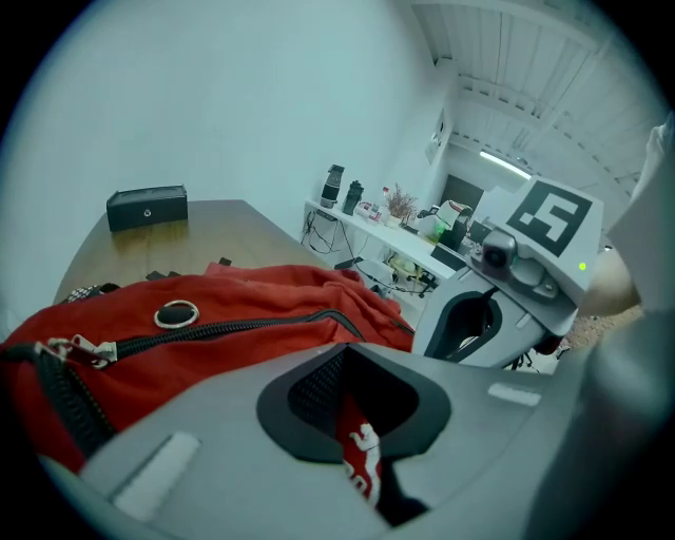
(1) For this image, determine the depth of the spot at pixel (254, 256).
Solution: About 33.4cm
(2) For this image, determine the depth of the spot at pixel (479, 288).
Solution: About 10.6cm
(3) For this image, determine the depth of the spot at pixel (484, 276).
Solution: About 10.8cm
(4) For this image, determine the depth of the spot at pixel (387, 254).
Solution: About 203.6cm
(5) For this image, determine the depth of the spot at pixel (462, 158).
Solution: About 281.3cm
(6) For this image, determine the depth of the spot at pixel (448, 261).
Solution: About 73.3cm
